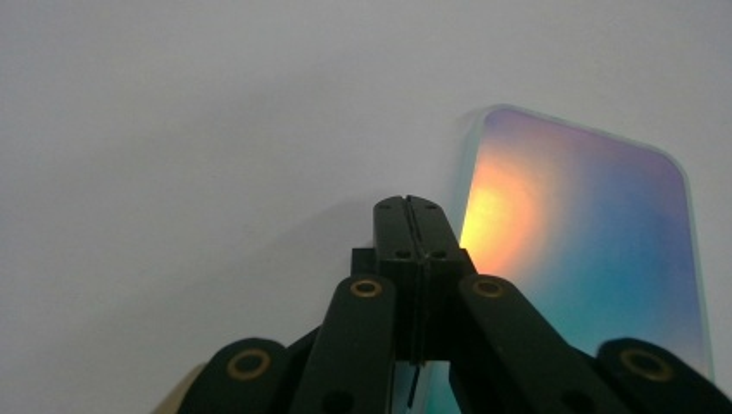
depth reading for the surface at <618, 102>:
15.2 centimeters
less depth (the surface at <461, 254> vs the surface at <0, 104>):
The surface at <461, 254>
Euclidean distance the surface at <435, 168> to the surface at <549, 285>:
5.2 centimeters
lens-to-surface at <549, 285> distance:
9.8 centimeters
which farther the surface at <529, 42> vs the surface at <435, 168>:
The surface at <529, 42>
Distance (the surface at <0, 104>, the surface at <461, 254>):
15.1 centimeters
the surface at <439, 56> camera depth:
15.2 centimeters
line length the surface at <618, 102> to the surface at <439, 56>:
7.6 centimeters
